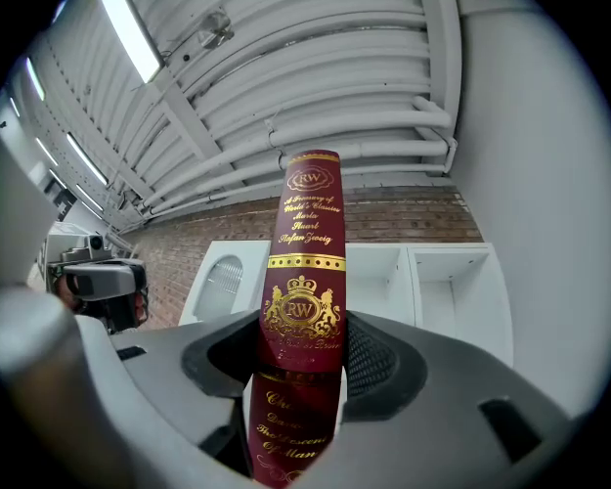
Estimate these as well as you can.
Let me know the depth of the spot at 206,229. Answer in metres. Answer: It's roughly 1.241 metres from the lens.
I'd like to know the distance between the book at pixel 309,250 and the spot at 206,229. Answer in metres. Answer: That's roughly 1.499 metres.
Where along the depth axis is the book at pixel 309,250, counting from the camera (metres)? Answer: About 0.083 metres.
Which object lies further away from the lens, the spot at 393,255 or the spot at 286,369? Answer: That would be the spot at 393,255.
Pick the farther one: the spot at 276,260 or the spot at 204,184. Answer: The spot at 204,184.
